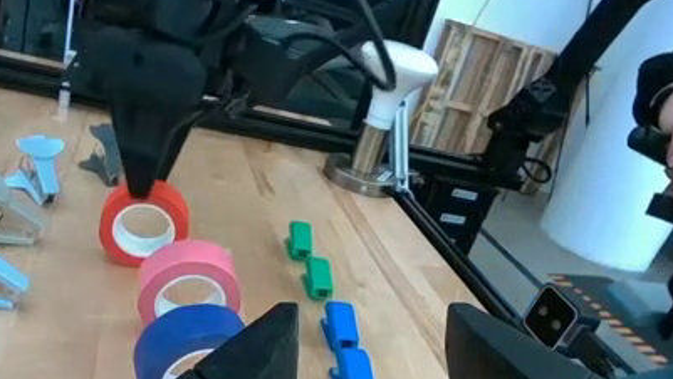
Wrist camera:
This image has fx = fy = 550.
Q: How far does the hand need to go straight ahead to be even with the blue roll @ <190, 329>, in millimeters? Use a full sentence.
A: Measured along the approach axis, the fingertips are short of the blue roll @ <190, 329> by 122 mm.
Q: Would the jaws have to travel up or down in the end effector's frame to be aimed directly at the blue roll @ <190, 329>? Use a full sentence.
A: In the gripper's frame, the vertical direction toward the blue roll @ <190, 329> is down.
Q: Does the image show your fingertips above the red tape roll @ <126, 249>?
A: No.
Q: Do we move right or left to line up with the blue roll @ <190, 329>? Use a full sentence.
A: To bring the tool in line with the blue roll @ <190, 329>, nudge it left.
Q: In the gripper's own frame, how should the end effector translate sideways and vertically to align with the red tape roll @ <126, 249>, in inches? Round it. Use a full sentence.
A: The sideways and vertical offset from the gripper's axis to the red tape roll @ <126, 249> is 6 in to the left and 4 in down.
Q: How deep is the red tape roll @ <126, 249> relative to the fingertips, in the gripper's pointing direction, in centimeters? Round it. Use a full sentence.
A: The forward distance from the fingertips along the approach axis to the red tape roll @ <126, 249> is 27 cm.
